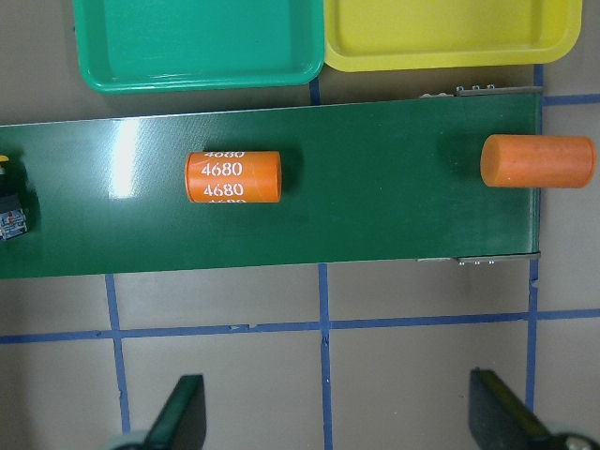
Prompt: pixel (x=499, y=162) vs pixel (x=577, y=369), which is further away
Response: Pixel (x=577, y=369)

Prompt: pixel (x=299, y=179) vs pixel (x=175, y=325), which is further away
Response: Pixel (x=175, y=325)

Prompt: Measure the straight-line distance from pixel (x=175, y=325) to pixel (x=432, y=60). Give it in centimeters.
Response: Around 40.3 cm

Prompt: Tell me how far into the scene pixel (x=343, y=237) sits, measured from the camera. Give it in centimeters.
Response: Around 42.0 cm

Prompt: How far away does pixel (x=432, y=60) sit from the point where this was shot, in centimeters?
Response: Around 43.2 cm

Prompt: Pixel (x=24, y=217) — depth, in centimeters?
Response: Around 42.4 cm

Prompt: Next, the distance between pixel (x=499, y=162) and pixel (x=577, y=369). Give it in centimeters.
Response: Around 30.6 cm

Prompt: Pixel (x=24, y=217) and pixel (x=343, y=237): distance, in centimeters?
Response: Around 31.1 cm

